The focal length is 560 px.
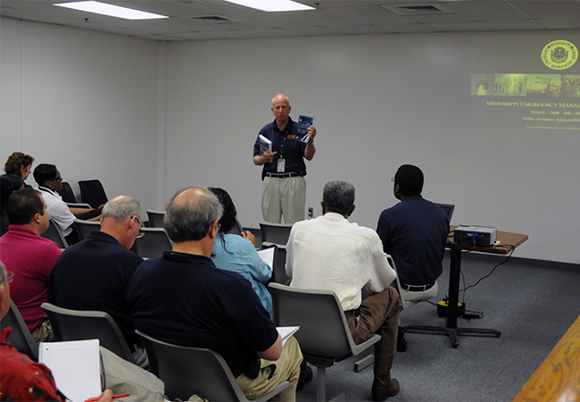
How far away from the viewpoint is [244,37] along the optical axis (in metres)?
8.35

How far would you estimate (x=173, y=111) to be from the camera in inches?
368

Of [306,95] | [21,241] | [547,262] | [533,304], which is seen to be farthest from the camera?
[306,95]

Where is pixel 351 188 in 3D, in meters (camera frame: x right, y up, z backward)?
(0.35, 0.07, -3.19)

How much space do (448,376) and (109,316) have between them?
240 cm

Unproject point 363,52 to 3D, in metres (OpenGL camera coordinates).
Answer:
(1.02, 2.06, -7.76)

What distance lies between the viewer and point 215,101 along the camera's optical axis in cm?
892

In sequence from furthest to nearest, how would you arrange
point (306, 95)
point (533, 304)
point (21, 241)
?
point (306, 95) → point (533, 304) → point (21, 241)

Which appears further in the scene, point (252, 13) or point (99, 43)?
point (99, 43)

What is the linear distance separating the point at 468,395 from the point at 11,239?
2753 millimetres

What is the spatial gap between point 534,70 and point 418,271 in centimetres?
415

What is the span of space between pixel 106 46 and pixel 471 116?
208 inches

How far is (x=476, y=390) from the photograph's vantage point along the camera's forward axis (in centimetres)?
350

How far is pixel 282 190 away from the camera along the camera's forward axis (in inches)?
246

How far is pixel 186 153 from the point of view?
932cm

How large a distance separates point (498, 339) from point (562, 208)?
309 centimetres

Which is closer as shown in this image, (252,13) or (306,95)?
(252,13)

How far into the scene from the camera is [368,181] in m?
7.91

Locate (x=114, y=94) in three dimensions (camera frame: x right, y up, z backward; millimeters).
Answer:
(-2659, 1617, -8492)

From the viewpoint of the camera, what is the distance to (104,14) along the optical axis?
6.67 meters

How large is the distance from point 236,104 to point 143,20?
2164 millimetres

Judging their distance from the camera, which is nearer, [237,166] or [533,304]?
[533,304]

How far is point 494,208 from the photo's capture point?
718 centimetres
